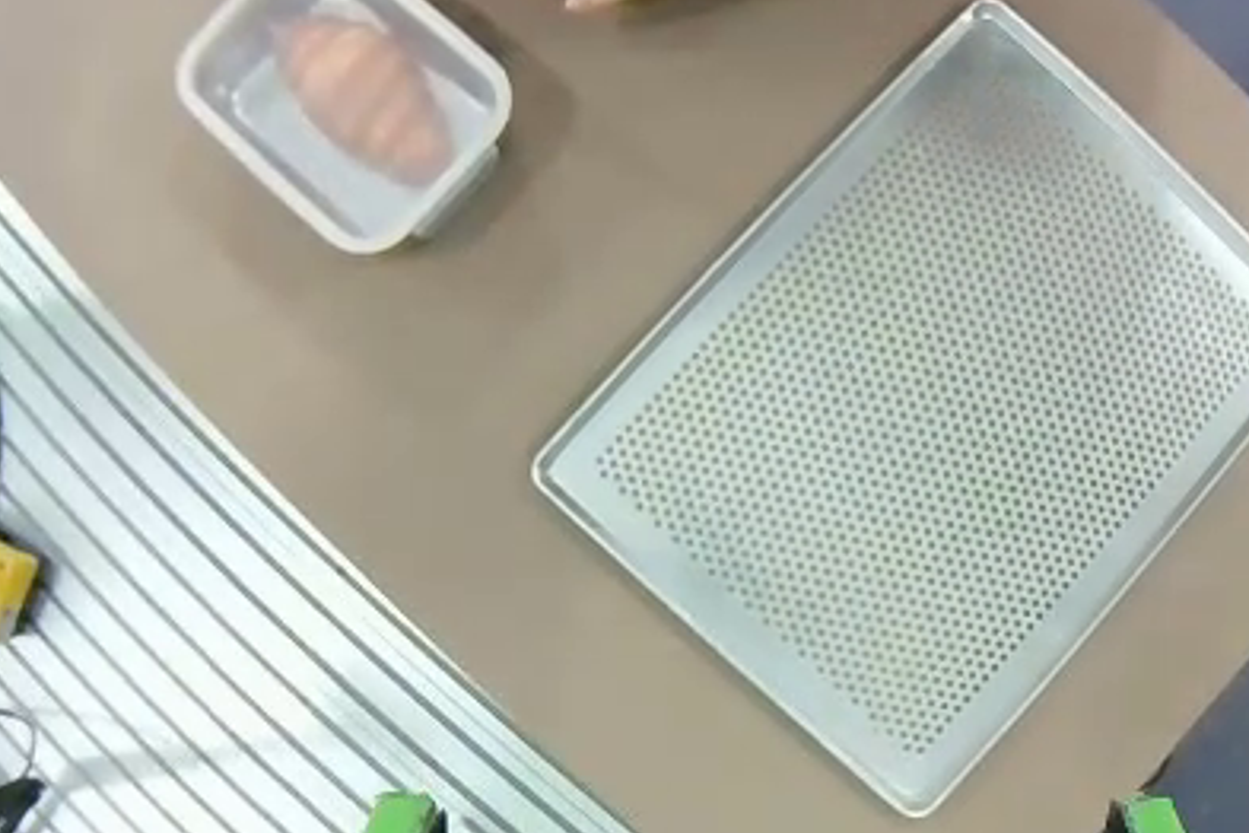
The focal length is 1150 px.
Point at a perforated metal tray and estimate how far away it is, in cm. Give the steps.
Pixel: (948, 399)
Opposite edges: (750, 225), (1136, 580)
Size in the image = √((1136 - 750)² + (580 - 225)²) = 524 px
Actual size ≈ 31.0 cm
Depth = focal length · actual size / size in the image = 1150 · 31.0 / 524 = 68.0 cm
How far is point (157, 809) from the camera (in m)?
0.769
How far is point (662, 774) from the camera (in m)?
0.655
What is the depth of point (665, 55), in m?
0.655
